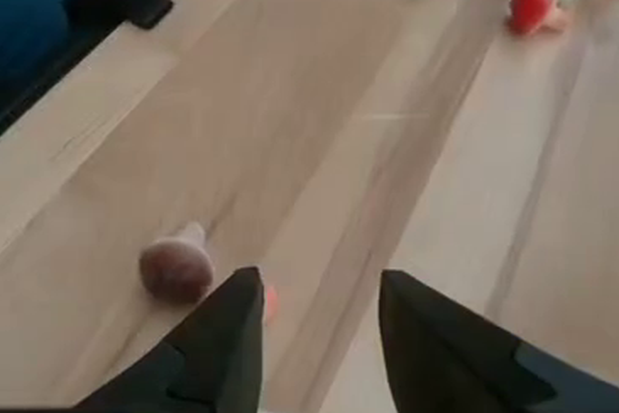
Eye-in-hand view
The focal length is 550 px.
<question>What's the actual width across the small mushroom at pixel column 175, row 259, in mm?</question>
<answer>Looks like 25 mm.</answer>
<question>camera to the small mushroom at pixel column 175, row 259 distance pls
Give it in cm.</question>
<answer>I'd estimate 19.4 cm.</answer>
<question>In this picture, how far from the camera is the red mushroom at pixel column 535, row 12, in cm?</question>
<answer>It's 28.9 cm away.</answer>
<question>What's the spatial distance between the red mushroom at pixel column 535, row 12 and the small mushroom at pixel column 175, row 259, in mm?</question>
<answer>My estimate is 231 mm.</answer>
